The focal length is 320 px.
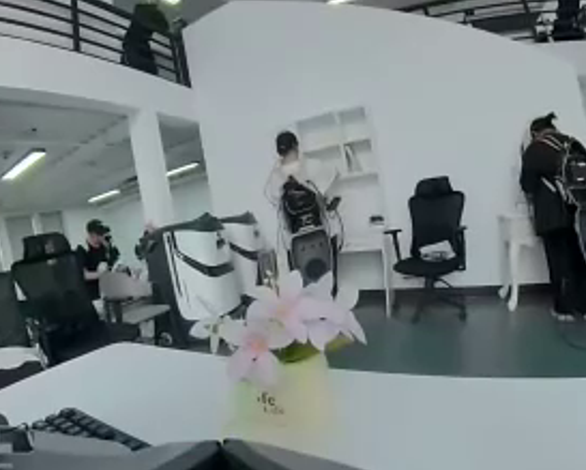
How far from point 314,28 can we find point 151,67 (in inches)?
69.77

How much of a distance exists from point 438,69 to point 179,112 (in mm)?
2539

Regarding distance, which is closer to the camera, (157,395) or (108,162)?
(157,395)

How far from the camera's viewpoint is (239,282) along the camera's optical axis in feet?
9.356

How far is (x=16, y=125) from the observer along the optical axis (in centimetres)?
249.5

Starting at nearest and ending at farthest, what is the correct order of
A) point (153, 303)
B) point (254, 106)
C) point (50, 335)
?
point (50, 335), point (153, 303), point (254, 106)

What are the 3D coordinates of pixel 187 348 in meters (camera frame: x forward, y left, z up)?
(2.309, 0.802, -0.882)

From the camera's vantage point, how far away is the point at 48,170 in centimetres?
393.2

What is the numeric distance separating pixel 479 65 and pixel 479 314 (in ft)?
6.622

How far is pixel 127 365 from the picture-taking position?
529 mm

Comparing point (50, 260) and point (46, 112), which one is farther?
point (46, 112)

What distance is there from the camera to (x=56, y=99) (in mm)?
2132

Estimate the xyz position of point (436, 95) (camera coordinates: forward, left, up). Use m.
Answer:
(2.703, -1.243, 1.194)

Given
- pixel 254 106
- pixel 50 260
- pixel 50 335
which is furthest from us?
pixel 254 106

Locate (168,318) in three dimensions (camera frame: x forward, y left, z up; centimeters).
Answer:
(233.8, 96.5, -65.0)

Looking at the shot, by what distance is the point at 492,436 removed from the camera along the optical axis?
0.266 metres

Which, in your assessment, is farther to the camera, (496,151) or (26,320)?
(496,151)

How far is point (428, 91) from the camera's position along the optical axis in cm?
272.3

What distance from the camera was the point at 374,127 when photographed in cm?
289.1

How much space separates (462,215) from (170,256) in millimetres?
2435

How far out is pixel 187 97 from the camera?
3458 mm

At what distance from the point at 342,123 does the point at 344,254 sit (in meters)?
1.206

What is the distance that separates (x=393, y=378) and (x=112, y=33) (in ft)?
12.589
